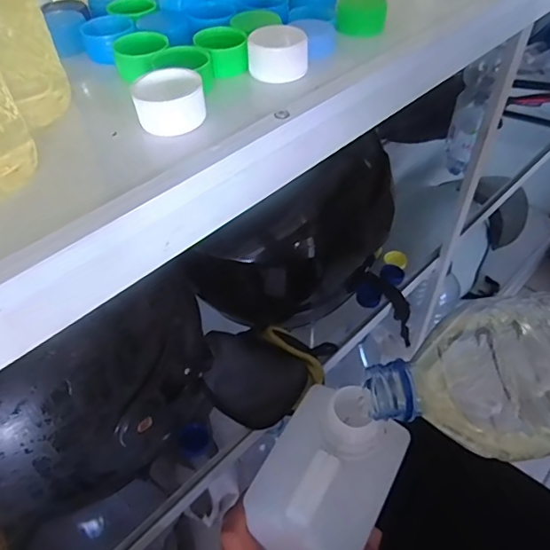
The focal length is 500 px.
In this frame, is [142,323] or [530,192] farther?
[530,192]

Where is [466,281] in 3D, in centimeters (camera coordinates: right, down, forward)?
(41.6, 1.4, 107.8)

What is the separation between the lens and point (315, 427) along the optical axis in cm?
28.7

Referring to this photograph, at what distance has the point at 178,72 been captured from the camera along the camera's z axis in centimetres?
24.4

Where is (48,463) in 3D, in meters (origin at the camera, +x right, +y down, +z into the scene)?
(-0.165, 0.137, 0.360)

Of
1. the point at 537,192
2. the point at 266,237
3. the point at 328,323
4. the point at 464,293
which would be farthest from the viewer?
the point at 537,192

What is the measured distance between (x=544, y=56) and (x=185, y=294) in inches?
34.77

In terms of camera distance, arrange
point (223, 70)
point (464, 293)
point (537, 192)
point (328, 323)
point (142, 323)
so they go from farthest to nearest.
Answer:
point (537, 192), point (464, 293), point (328, 323), point (142, 323), point (223, 70)

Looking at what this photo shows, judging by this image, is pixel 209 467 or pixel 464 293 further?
pixel 464 293

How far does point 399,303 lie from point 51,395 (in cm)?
45.0

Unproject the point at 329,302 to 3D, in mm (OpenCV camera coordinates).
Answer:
(72, 37, 655)

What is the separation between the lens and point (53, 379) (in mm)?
349

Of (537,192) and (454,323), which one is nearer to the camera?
(454,323)

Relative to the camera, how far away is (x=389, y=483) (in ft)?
0.926

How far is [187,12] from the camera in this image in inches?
12.16

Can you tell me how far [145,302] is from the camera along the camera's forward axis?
411 mm

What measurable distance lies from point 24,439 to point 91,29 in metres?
0.275

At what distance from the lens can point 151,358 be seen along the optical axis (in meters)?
0.410

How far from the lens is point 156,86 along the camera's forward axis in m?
0.239

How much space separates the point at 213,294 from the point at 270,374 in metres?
0.110

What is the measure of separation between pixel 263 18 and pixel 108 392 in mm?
284

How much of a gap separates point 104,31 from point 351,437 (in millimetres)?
278

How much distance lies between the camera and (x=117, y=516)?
680 millimetres
